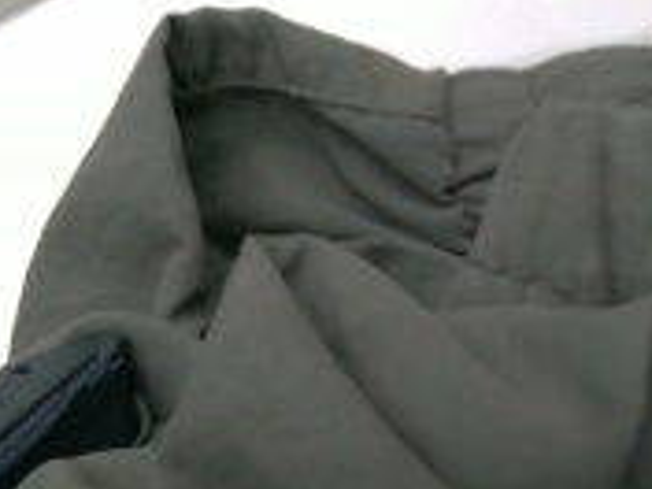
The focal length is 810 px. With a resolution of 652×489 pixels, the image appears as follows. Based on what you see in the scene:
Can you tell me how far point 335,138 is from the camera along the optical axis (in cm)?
11.3

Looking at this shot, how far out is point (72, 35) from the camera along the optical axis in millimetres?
157

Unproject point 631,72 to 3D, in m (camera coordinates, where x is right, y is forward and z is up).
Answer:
(0.046, 0.117, 0.026)

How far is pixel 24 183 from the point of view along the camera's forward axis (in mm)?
151

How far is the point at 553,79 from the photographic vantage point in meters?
0.119

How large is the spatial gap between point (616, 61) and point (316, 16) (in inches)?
2.11

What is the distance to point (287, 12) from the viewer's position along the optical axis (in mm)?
149

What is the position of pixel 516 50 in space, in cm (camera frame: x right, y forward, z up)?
(3.3, 13.7, 3.3)

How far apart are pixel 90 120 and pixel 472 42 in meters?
0.068

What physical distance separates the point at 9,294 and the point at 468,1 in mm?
93

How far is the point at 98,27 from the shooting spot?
15.7cm

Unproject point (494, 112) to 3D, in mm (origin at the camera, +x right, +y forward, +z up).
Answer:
(25, 117, 19)

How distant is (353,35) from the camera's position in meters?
0.145

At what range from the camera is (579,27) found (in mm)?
136

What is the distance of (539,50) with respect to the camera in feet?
0.447
